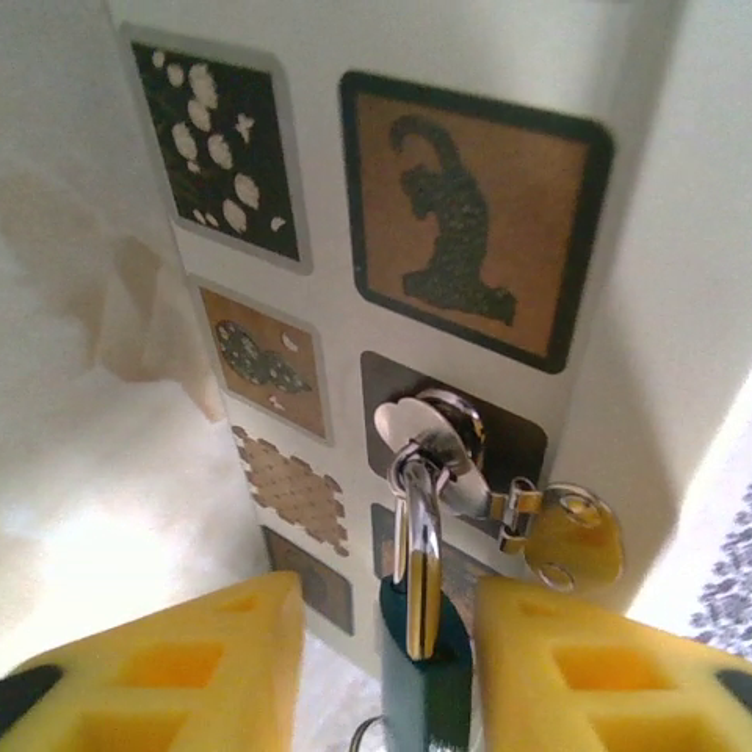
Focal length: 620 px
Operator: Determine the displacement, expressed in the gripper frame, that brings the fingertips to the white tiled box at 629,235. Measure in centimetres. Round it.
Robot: right by 2 centimeters / up by 6 centimeters / back by 1 centimeter
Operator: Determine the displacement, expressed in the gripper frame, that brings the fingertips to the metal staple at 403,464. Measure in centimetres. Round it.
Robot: right by 0 centimeters / up by 2 centimeters / forward by 0 centimeters
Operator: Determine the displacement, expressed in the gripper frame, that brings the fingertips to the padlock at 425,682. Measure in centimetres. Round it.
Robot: right by 1 centimeter / down by 0 centimeters / back by 1 centimeter
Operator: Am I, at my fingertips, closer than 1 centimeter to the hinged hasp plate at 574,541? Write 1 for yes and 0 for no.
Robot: 0
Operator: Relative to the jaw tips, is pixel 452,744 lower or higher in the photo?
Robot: lower
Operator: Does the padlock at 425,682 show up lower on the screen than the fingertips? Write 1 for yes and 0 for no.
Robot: 1
